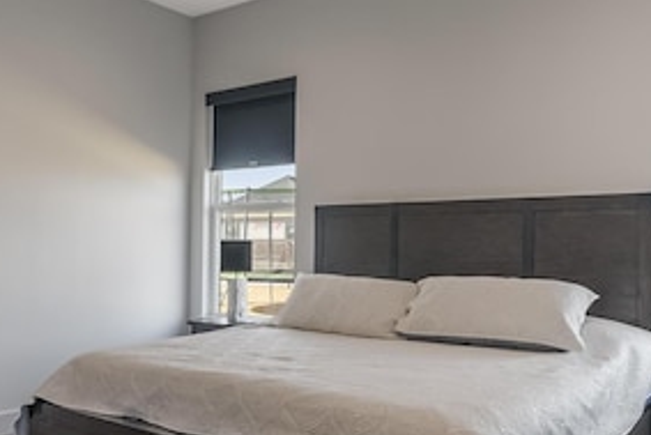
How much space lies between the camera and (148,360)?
8.87 feet

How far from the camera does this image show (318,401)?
218 centimetres

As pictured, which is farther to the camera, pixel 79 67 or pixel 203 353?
pixel 79 67

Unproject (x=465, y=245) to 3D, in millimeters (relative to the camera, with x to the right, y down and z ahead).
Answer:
(783, 163, 4142)

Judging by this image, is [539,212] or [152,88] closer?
[539,212]

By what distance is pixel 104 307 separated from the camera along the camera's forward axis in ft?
15.6

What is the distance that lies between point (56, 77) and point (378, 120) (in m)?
2.14

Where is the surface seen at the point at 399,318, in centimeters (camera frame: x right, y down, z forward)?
(36, 53, 369)

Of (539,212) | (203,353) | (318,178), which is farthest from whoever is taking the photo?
(318,178)

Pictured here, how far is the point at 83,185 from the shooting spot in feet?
15.2

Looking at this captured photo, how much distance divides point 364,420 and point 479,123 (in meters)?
2.57

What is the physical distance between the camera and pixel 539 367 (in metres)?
2.79

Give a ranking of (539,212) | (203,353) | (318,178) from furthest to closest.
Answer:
(318,178) > (539,212) > (203,353)

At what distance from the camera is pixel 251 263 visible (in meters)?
4.91

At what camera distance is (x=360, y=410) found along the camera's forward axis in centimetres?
209

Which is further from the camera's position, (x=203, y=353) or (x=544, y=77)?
(x=544, y=77)

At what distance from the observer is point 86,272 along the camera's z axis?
4639 mm

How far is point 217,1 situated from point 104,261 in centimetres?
213

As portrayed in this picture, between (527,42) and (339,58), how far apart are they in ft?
4.11

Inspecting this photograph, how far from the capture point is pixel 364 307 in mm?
3781

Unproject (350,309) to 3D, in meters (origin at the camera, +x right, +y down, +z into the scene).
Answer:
(0.12, 0.50, 3.80)

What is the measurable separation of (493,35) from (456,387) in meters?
2.53

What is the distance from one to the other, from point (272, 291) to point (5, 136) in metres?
2.17
